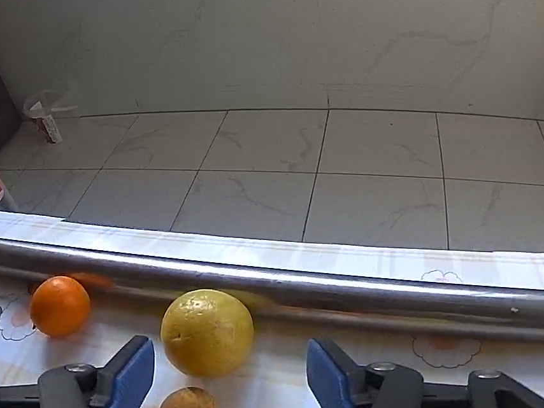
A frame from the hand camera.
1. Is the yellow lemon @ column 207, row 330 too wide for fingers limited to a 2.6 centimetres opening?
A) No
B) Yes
B
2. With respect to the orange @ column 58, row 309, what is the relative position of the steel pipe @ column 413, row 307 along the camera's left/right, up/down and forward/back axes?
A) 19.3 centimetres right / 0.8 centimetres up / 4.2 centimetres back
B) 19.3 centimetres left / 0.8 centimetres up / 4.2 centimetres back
A
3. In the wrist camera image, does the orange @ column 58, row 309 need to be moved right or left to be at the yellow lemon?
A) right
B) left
A
